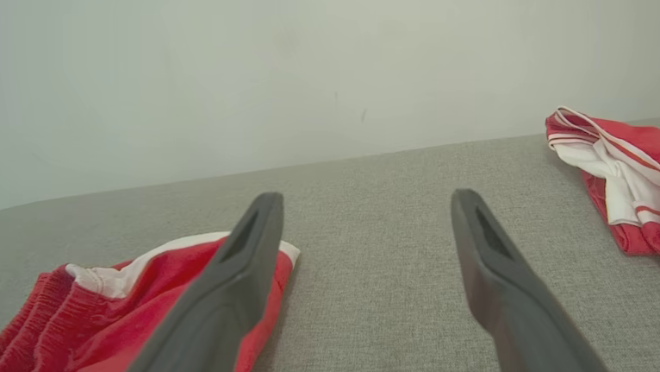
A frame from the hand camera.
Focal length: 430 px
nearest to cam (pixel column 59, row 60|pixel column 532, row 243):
Pixel column 532, row 243.
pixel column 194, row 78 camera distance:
26 inches.
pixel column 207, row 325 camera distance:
3 inches.
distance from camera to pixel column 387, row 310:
10 inches.
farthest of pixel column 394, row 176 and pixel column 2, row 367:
Pixel column 394, row 176.
